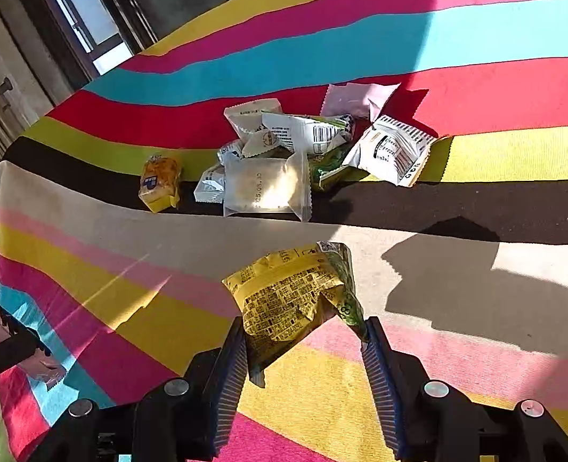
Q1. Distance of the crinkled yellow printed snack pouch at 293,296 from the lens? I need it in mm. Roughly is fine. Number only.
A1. 107

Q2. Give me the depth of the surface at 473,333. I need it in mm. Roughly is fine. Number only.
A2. 123

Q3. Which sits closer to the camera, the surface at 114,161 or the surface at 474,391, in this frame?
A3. surface at 474,391

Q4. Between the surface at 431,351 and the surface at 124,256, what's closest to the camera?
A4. surface at 431,351

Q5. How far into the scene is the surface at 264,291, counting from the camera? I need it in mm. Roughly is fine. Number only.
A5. 111

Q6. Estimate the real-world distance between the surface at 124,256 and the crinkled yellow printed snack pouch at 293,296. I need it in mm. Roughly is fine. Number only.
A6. 257

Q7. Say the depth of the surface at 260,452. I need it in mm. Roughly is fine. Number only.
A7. 123

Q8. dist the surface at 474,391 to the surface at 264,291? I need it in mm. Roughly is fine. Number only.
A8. 95

